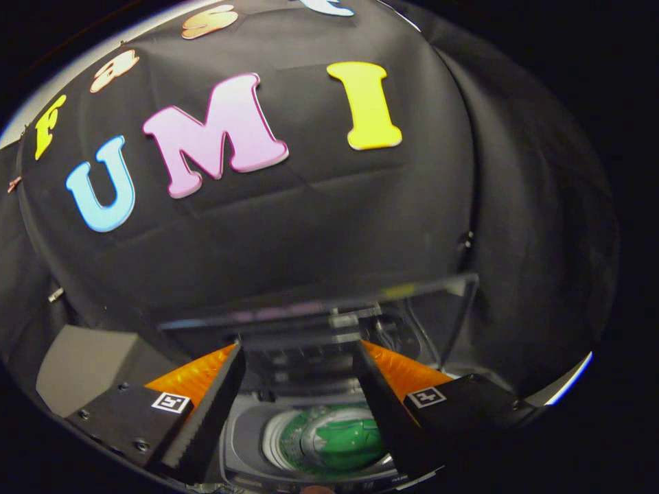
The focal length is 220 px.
Q1. Compute the depth of the spot at pixel column 304, row 105 in camera coordinates.
A1. I'd estimate 473mm.

Q2. Compute the depth of the spot at pixel column 353, row 213 in camera coordinates.
A2. I'd estimate 643mm.

Q3. Compute the depth of the spot at pixel column 262, row 198 in camera coordinates.
A3. I'd estimate 580mm.

Q4. Compute the depth of the spot at pixel column 392, row 241 in camera coordinates.
A4. I'd estimate 707mm.

Q5. Compute the depth of the spot at pixel column 275, row 392 in camera coordinates.
A5. I'd estimate 259mm.

Q6. Compute the depth of the spot at pixel column 420, row 267 in camera coordinates.
A6. I'd estimate 778mm.

Q7. How far back from the lens is the spot at pixel column 186, row 243?
A7. Close to 598mm.

Q8. how far away is the spot at pixel column 353, row 213 from the spot at pixel column 275, row 392
A8. They're about 544mm apart.

